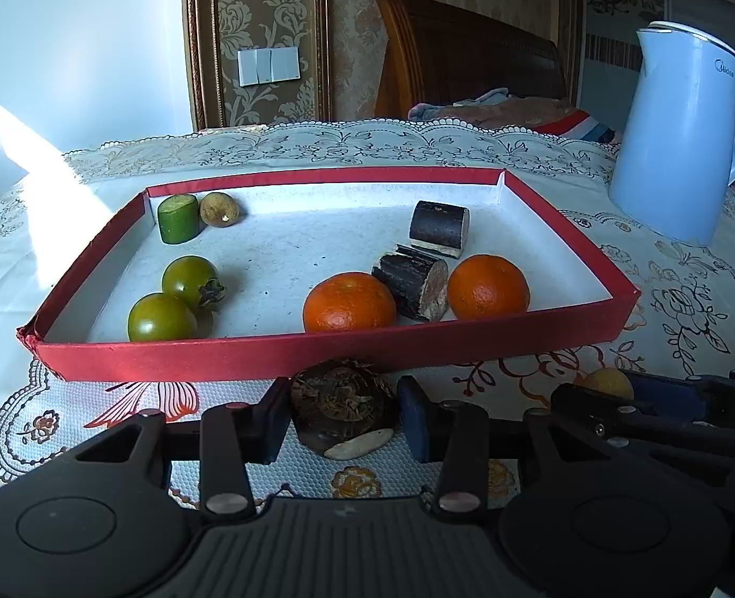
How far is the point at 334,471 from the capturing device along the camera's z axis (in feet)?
0.458

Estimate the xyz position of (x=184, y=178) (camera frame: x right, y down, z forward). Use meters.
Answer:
(-0.198, -0.131, 0.384)

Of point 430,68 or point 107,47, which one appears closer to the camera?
point 107,47

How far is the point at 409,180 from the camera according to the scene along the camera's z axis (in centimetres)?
31.2

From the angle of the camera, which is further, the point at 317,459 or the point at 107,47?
the point at 107,47

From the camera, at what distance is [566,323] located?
178 mm

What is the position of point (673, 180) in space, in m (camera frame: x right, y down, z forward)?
(0.319, -0.119, 0.304)

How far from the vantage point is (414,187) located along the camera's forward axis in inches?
12.35

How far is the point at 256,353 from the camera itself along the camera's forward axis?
0.514 feet

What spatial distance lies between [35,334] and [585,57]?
3.871 m

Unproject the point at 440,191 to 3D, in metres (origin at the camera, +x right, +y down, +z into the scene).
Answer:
(0.061, -0.088, 0.318)

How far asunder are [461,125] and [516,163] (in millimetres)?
157

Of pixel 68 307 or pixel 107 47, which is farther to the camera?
pixel 107 47

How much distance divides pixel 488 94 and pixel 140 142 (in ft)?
4.370

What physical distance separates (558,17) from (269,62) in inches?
90.88

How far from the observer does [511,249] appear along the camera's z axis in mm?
274

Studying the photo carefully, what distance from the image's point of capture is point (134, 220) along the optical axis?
26.3 centimetres

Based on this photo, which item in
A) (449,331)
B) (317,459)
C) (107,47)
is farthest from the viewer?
(107,47)

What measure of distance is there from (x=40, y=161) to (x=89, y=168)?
312mm

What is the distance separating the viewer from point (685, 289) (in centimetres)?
24.4

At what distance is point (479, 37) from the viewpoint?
4.349 ft

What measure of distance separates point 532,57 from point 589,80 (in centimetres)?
153.6

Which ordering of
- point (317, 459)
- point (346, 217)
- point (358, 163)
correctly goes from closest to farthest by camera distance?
point (317, 459)
point (346, 217)
point (358, 163)
